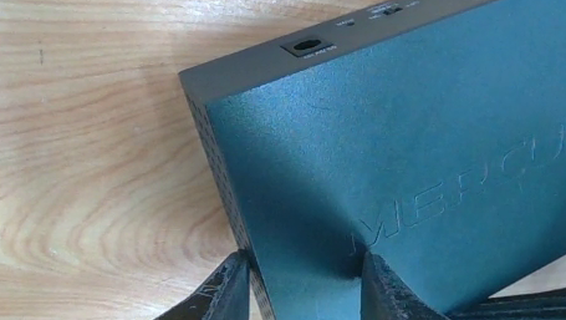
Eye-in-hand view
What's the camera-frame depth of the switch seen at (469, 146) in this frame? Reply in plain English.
14.2 centimeters.

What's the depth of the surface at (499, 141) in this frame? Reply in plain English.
14.6 centimeters.

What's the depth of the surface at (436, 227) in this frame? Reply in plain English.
14.9 centimeters.

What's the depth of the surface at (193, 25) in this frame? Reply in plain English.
12.9 centimeters.

